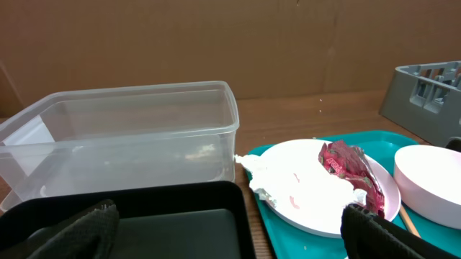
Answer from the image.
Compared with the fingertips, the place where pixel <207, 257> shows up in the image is lower.
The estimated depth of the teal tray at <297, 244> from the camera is 10.2 inches.
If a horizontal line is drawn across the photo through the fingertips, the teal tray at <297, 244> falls below it.
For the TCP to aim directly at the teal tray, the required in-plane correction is 2.9 inches to the right and 6.2 inches down.
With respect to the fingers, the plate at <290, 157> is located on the right.
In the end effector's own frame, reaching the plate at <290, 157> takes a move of 3.8 inches to the right, 5.4 inches down and 10.0 inches forward.
